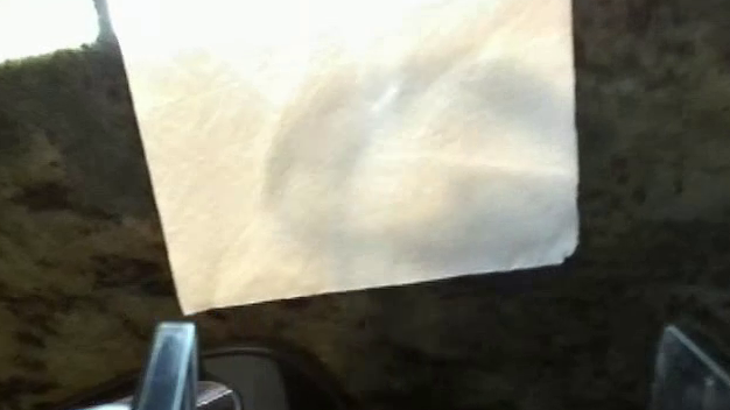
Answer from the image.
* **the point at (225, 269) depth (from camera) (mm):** 338
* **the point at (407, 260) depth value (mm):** 344
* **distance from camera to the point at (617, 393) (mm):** 378
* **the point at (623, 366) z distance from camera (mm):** 374
